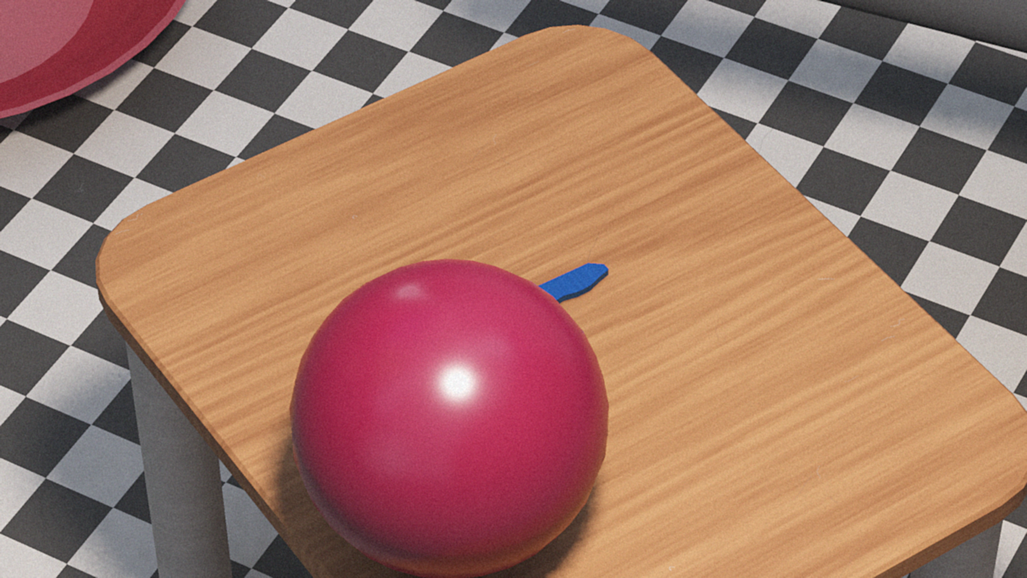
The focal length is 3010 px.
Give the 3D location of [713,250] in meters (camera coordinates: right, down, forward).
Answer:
(0.047, -0.009, 0.711)

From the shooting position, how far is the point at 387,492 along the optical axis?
0.602 meters

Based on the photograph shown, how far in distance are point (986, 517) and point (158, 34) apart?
0.406 m

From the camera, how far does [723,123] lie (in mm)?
742

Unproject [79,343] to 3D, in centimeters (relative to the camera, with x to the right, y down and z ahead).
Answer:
(-12.7, 1.6, 88.0)

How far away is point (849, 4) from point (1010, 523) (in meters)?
0.150

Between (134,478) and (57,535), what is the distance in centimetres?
2.8

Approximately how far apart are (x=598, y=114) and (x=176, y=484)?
140 millimetres

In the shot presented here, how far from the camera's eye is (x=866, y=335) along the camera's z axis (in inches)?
27.24

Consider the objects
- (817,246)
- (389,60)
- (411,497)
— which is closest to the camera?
(411,497)

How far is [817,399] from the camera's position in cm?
67.8

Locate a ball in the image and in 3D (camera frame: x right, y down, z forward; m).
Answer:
(449, 419), at (-0.013, 0.026, 0.597)

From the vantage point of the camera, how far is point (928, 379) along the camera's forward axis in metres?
0.682

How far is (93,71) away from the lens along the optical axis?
0.927 meters

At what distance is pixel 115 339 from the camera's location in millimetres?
881

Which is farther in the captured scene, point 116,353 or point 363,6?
point 363,6

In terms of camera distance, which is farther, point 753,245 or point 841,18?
point 841,18

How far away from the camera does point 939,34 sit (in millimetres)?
972
